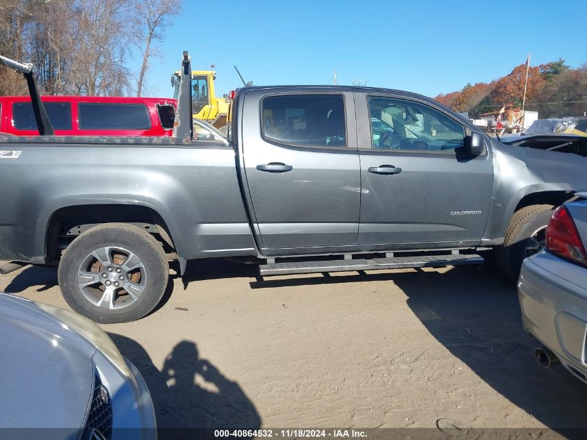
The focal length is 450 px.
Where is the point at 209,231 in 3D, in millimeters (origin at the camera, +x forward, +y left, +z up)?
(3885, 721, -96)

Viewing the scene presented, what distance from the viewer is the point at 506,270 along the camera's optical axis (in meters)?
4.48

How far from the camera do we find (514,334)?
3.61 metres

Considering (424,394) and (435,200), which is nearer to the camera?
(424,394)

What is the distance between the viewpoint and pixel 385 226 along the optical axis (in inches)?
162

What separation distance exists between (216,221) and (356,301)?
5.02 feet

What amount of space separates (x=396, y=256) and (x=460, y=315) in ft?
2.71

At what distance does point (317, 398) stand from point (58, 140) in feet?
9.31

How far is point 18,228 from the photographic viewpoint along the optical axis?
3.62 metres

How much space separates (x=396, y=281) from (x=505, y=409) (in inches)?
85.4

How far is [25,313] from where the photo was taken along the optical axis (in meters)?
2.12

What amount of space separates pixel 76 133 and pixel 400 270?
296 inches

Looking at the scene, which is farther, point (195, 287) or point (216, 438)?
point (195, 287)

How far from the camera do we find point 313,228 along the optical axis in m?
4.02

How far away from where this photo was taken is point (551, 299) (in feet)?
8.00

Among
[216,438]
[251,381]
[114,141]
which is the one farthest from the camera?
[114,141]

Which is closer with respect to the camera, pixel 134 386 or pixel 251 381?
pixel 134 386

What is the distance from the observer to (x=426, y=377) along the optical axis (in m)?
3.06

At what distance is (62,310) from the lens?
2.40m

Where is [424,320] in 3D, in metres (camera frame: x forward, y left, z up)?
(3.91, -1.14, -0.87)

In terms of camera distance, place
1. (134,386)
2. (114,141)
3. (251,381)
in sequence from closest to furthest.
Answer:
(134,386) → (251,381) → (114,141)

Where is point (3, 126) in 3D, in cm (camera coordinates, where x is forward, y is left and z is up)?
(916, 589, 189)

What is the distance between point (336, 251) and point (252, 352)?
1252mm
